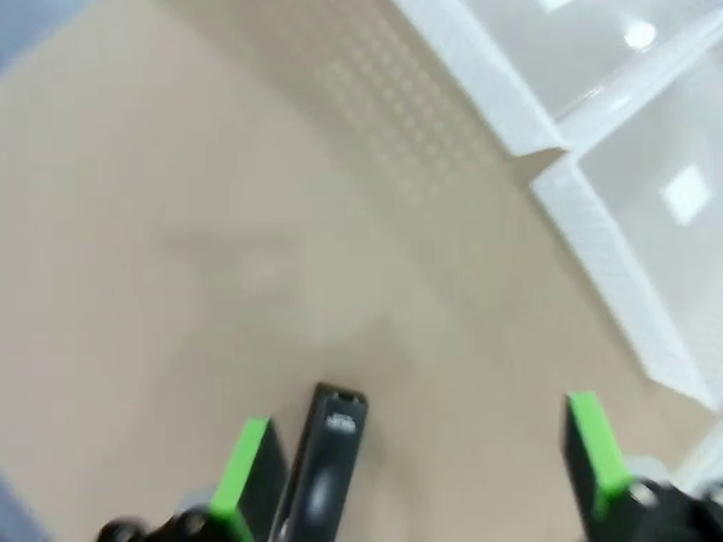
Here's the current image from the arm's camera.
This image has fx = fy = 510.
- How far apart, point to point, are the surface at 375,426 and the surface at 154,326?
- 15.8 cm.
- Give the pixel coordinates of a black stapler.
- 324,479
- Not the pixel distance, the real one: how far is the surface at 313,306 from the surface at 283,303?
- 1.9 cm.
